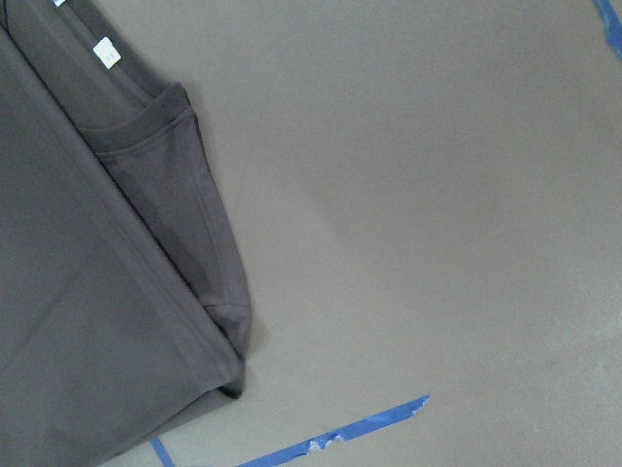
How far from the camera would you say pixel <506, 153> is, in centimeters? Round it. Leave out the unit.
25
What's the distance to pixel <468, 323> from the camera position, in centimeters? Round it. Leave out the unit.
27
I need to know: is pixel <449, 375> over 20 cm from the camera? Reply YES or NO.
YES
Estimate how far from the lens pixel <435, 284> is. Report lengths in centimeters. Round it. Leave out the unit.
27
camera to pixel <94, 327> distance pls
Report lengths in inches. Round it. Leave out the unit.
14
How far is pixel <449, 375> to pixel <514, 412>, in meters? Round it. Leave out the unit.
0.04
